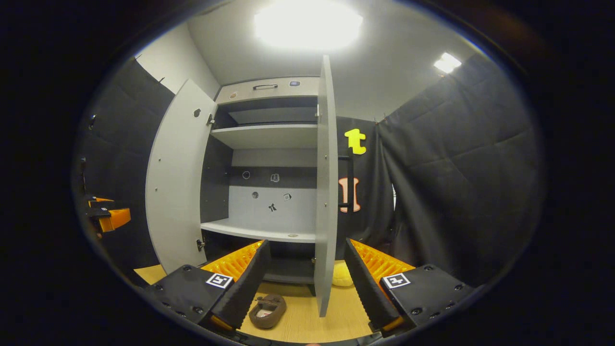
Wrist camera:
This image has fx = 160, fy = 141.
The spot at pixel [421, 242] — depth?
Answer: 0.673 m
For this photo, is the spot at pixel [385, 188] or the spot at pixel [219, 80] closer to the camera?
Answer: the spot at pixel [219, 80]
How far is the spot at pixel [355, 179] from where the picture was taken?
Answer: 1.217 m
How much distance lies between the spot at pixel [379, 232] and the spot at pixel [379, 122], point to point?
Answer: 1.156 m
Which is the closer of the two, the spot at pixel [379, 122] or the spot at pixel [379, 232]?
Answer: the spot at pixel [379, 232]
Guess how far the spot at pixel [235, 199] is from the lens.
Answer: 0.757 m
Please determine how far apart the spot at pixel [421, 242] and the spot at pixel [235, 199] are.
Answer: 1.141 m
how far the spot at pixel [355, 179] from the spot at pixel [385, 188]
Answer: 0.264 m
